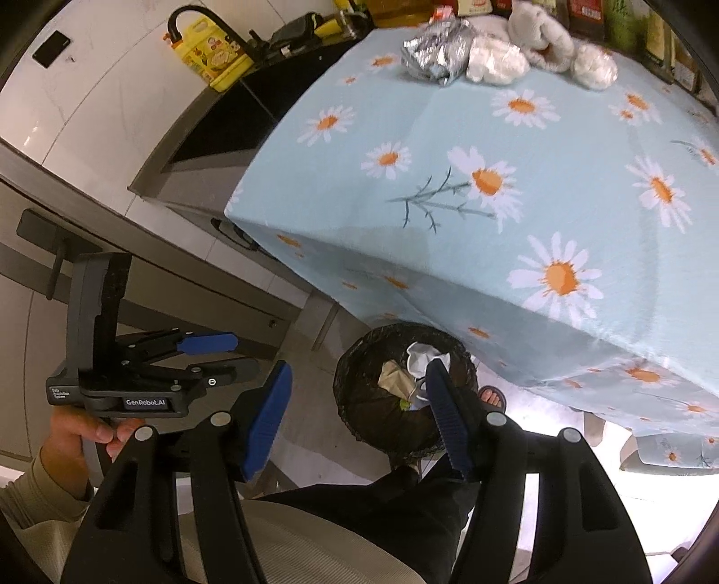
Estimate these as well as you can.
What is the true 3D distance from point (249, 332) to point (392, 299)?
approximately 86 cm
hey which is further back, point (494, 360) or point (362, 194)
point (494, 360)
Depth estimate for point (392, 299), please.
approximately 33 cm
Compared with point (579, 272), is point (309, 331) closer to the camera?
no
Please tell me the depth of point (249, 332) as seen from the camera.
approximately 104 cm
